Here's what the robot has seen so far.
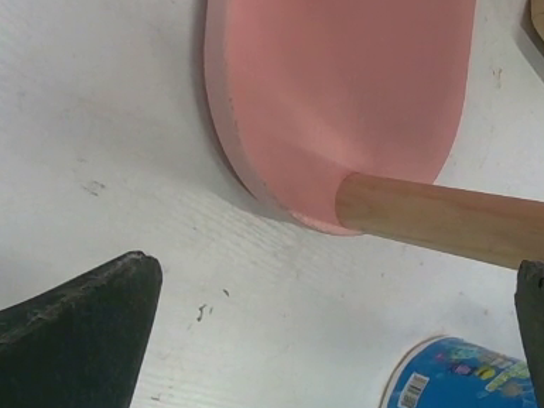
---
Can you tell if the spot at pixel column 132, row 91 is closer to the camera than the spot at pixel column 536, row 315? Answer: No
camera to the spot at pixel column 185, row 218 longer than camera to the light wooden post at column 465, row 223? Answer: Yes
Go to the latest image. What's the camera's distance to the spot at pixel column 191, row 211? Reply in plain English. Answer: Approximately 0.296 m.
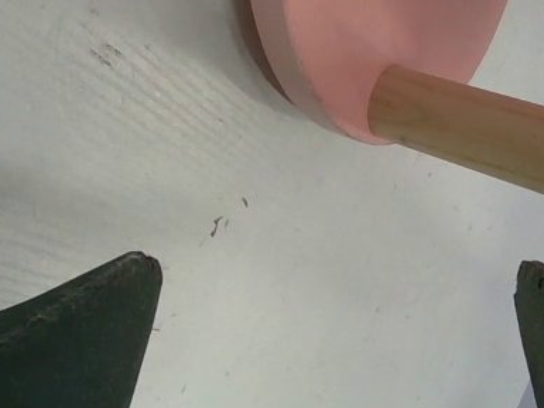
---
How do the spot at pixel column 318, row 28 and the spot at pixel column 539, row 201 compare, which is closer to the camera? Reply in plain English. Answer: I'd say the spot at pixel column 318, row 28.
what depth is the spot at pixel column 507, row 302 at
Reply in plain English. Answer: Close to 0.605 m.
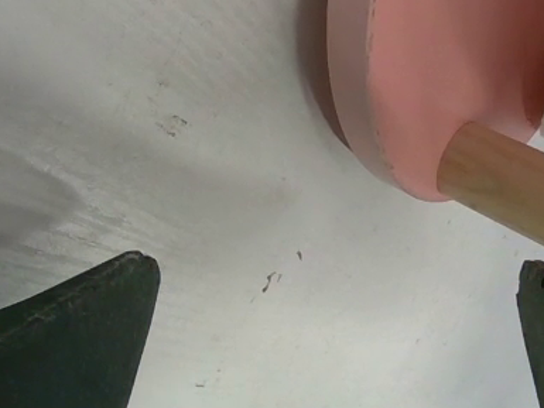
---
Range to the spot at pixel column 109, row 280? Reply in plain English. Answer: Estimated at 0.128 m.
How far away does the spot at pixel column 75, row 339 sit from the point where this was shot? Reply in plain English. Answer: Somewhere near 0.114 m.
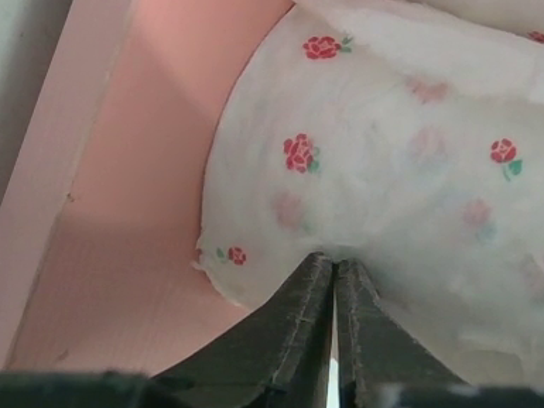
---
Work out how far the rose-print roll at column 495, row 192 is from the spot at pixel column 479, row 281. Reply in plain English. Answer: Estimated: 0.019 m.
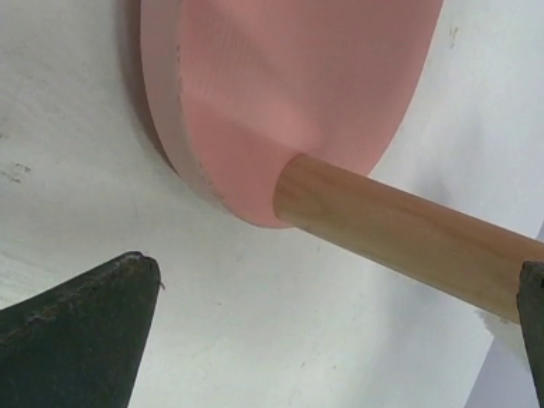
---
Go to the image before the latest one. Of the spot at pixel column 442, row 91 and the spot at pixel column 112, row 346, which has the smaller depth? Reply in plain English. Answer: Should be the spot at pixel column 442, row 91.
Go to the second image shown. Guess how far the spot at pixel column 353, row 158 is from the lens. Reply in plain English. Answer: That's 0.301 m.
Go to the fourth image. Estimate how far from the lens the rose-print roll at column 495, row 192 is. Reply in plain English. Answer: It's about 0.125 m away.
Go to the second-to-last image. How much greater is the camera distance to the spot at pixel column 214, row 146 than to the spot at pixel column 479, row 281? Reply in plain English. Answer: The spot at pixel column 214, row 146 is farther by 0.038 m.
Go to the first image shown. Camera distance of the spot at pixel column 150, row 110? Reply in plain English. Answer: 0.276 m, roughly.
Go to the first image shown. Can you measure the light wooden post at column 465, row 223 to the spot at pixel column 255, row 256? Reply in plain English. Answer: Around 0.122 m, point to point.
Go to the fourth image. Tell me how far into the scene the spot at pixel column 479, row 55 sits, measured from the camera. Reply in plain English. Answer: 0.137 m, roughly.
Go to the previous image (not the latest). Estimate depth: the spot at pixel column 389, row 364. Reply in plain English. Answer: The depth is 0.081 m.
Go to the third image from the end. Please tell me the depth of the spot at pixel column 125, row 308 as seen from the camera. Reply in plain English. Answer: The depth is 0.136 m.
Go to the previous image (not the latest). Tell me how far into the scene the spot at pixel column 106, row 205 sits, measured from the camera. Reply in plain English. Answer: About 0.139 m from the camera.
